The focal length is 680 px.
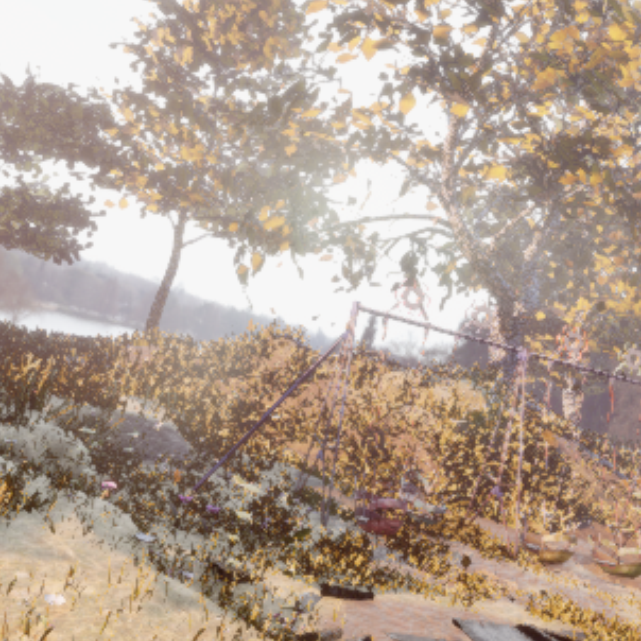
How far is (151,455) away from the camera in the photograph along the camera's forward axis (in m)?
22.1

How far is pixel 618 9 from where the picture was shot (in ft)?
77.8

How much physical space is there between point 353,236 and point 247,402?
11.1 m

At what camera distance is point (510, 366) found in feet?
130

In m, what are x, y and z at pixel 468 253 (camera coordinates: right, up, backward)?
(7.38, 3.53, -34.06)

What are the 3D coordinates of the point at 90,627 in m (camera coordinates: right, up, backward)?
(-2.59, -3.37, -7.95)

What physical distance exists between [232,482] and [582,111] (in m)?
23.7

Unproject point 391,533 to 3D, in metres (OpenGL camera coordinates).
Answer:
(1.94, -5.74, -19.45)

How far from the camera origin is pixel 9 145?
4700 cm

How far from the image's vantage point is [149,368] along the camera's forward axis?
33.7 metres

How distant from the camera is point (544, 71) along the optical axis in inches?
1201

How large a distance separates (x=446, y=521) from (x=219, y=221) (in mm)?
43152

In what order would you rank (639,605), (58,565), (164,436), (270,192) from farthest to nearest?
(270,192)
(164,436)
(639,605)
(58,565)

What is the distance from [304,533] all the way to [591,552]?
16306 millimetres

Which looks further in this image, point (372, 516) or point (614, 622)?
point (372, 516)

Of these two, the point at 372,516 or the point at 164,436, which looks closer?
the point at 372,516

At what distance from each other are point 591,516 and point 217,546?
794 inches

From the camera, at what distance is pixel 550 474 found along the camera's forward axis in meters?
30.9

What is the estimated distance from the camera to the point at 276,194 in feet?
158

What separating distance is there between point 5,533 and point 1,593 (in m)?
1.78

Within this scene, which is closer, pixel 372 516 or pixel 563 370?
pixel 372 516

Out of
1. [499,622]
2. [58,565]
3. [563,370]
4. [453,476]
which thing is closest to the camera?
[58,565]

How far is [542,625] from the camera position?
50.5ft
